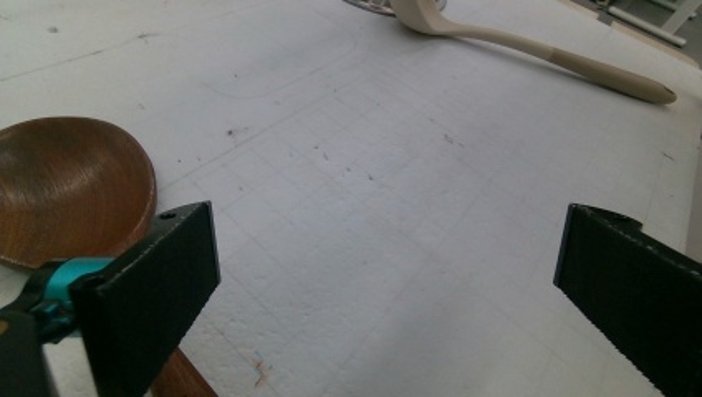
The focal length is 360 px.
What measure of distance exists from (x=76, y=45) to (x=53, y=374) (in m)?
0.222

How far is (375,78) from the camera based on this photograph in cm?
28.4

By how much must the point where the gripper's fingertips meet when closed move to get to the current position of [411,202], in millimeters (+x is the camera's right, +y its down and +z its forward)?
(26, -5, 99)

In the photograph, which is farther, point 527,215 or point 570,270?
point 527,215

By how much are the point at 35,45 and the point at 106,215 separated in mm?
162

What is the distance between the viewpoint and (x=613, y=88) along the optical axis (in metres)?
0.345

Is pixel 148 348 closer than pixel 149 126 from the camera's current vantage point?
Yes

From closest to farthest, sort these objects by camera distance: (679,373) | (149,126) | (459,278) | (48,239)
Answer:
(679,373)
(48,239)
(459,278)
(149,126)

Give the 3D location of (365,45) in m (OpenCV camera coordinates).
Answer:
(0.012, -0.133, 0.312)

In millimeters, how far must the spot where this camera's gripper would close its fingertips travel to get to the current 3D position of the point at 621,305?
63

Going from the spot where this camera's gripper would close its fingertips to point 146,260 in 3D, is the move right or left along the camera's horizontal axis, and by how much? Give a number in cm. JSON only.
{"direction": "left", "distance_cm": 4.8}

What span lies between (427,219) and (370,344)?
0.081 m

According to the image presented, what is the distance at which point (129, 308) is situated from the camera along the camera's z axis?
0.203 ft

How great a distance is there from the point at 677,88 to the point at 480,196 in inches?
12.97

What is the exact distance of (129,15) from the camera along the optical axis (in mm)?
274

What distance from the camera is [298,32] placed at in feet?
1.002

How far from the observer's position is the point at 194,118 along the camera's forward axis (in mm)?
222

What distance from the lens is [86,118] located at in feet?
0.612

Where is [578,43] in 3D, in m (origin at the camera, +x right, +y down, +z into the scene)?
(0.259, -0.177, 0.406)

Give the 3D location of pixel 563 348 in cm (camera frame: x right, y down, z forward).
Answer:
(10.4, 7.3, 17.5)

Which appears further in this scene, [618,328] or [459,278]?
[459,278]

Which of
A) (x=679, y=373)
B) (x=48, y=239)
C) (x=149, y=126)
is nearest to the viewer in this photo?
(x=679, y=373)

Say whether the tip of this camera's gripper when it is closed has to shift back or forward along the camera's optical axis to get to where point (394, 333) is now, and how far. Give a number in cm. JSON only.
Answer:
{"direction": "forward", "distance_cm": 5.0}

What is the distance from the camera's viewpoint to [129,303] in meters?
0.062

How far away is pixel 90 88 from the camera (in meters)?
0.220

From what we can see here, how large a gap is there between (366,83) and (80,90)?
0.619ft

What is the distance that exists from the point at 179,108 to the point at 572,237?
0.726 ft
